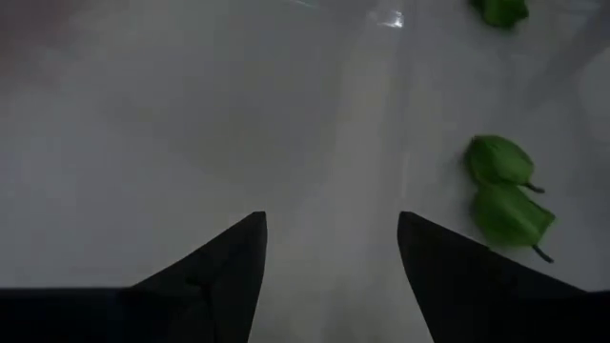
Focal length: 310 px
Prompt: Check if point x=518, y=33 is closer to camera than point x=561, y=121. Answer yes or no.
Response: no

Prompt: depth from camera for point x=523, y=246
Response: ~16.4 cm

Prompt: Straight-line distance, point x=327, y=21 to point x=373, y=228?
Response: ~18.7 cm

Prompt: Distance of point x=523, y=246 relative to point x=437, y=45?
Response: ~18.4 cm

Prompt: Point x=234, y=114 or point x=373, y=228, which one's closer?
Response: point x=373, y=228

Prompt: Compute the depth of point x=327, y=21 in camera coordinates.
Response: ~26.5 cm

